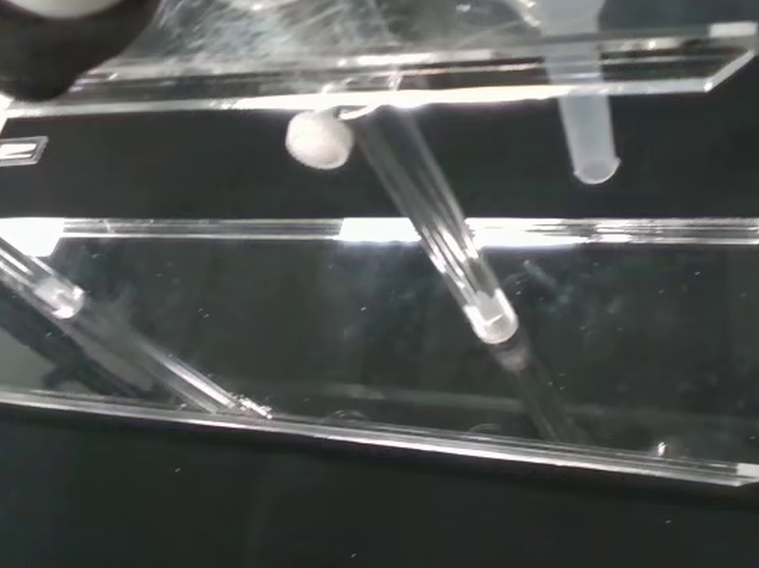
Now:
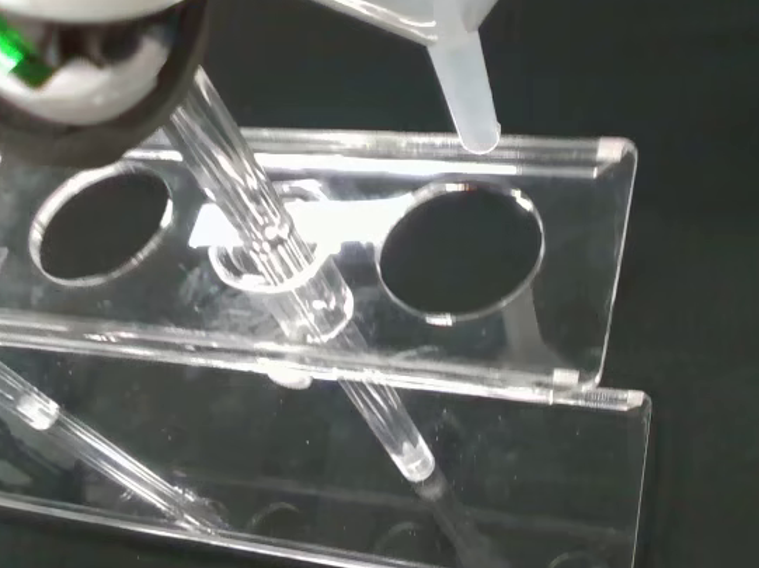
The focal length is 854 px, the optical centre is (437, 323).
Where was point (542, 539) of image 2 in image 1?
[658, 401]
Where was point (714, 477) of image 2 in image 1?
out of view
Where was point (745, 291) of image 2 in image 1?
out of view
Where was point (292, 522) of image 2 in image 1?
[350, 400]
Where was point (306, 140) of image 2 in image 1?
out of view
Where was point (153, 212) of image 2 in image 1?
out of view
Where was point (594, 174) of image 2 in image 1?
out of view
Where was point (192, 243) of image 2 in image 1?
out of view
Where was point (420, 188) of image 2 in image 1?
out of view
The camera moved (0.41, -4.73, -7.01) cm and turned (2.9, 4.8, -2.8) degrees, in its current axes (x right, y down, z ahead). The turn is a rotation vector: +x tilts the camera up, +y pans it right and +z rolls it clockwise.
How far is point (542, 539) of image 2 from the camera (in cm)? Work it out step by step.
In image 1: (658, 401)
Lens distortion: small
Corrected for the turn = (658, 401) rotated by (-2.9, -4.8, 2.8) degrees = (579, 452)
Disparity in y = 452 - 539 = -87 px
Pixels from centre = 452 - 323 = 129 px
Depth = (focal length × move down - pixels from centre × move ahead) / disparity = (854 × (-4.73) - 129 × (-7.01)) / (-87) = (-4039.42 - (-904.29)) / (-87) = -3135.13 / (-87) = 36.0 cm
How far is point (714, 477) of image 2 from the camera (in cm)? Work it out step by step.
In image 1: out of view, so can't triangulate
Depth ≈ 35.9 cm
